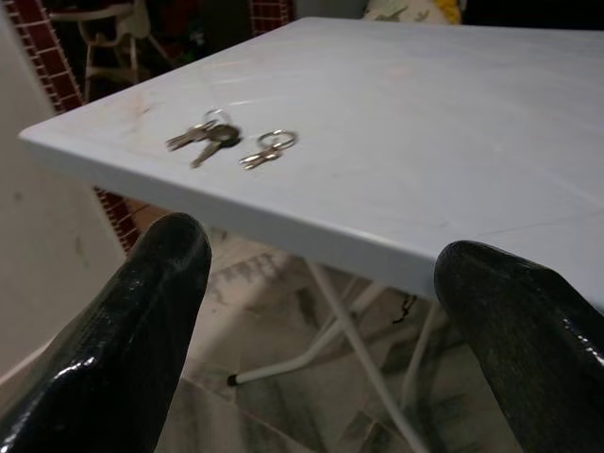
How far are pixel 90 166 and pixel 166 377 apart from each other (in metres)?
0.41

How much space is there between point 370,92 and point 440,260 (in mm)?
445

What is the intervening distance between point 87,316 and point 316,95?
1.580ft

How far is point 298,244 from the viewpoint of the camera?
300 millimetres

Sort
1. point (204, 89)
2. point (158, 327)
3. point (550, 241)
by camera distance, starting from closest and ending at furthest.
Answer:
point (158, 327) < point (550, 241) < point (204, 89)

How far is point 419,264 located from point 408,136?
0.18 metres

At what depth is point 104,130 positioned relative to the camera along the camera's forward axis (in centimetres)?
45.9

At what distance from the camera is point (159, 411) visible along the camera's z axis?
0.07 meters

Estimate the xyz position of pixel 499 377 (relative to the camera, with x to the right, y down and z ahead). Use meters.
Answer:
(0.039, 0.031, 0.077)

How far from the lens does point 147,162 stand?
1.253 feet

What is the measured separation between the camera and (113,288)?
6.5cm

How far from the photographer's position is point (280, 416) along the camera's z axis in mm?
869

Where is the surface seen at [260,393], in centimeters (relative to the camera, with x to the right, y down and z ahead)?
(-10.5, 40.6, 90.8)

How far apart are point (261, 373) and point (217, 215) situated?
667 mm

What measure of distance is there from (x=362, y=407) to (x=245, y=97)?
0.72 metres

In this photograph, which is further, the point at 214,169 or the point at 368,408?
the point at 368,408

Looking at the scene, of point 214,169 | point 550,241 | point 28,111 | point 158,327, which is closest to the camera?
point 158,327

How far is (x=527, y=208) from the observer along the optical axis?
0.28 meters

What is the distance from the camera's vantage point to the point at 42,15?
31.03 inches

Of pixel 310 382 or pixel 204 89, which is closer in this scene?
pixel 204 89

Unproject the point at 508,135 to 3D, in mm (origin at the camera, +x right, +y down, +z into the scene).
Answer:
(201, -85, 377)

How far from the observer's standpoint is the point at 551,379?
0.06 meters

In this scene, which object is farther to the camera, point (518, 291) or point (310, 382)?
point (310, 382)
